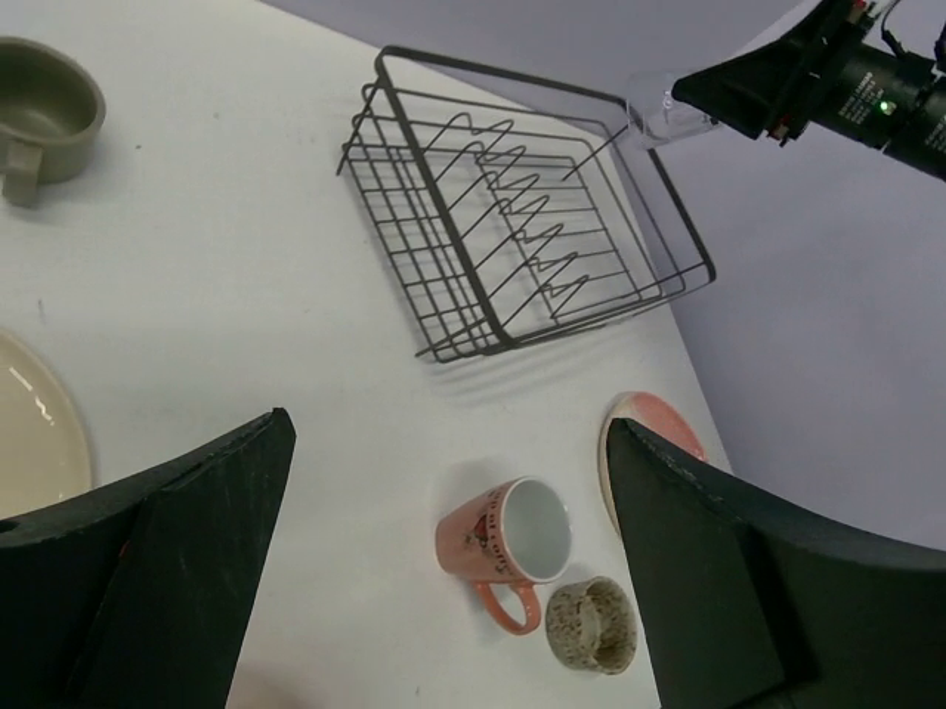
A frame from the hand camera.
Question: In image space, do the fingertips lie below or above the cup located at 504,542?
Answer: above

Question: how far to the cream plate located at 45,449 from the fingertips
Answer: about 25.9 centimeters

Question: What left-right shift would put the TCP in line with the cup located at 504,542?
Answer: right 2.6 centimeters

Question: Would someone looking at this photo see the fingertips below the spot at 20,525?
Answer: no

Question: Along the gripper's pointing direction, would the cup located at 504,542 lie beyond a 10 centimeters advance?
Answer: no

